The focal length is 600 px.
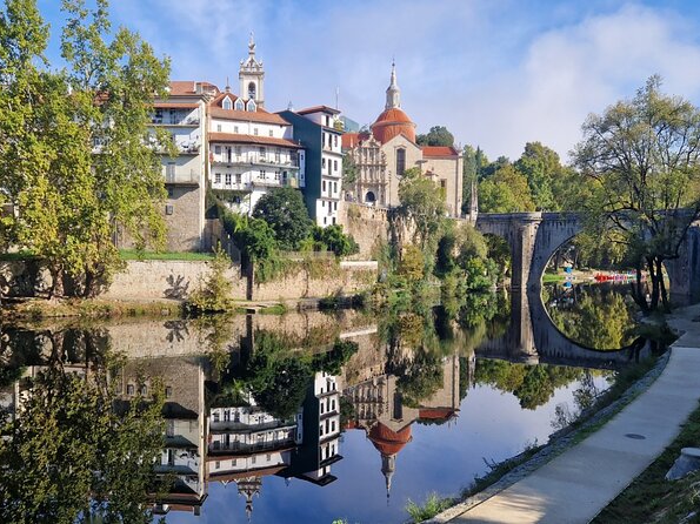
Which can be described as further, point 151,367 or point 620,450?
point 151,367

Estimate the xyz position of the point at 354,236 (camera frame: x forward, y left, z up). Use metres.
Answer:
(55.94, -0.43, 2.34)

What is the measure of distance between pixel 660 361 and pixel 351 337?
17.1 metres

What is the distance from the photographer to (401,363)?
26.8m

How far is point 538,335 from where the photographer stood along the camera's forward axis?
35.6 metres

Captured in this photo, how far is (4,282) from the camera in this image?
35.6 m

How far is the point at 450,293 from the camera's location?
196 ft

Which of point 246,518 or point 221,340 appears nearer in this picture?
point 246,518

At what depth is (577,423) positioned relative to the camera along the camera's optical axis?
568 inches

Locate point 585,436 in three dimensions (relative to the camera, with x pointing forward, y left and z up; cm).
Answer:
(1153, -448, -333)

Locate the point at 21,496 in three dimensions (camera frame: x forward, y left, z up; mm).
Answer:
(10727, 5837, -4173)

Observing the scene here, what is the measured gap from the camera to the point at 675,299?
4851cm

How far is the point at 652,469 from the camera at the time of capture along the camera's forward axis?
31.4 ft

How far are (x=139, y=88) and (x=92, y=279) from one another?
1168 cm

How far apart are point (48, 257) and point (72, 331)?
5321 mm

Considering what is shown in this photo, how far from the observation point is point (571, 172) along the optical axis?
116 ft

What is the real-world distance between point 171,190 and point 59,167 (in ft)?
45.8

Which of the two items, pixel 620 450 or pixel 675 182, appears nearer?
pixel 620 450

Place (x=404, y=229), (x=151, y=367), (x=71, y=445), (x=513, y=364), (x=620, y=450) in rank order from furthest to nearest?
(x=404, y=229), (x=513, y=364), (x=151, y=367), (x=71, y=445), (x=620, y=450)

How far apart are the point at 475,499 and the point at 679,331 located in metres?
20.9

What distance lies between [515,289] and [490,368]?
44.3m

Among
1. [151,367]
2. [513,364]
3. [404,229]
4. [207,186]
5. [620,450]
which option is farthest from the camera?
[404,229]

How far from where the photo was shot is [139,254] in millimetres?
38354
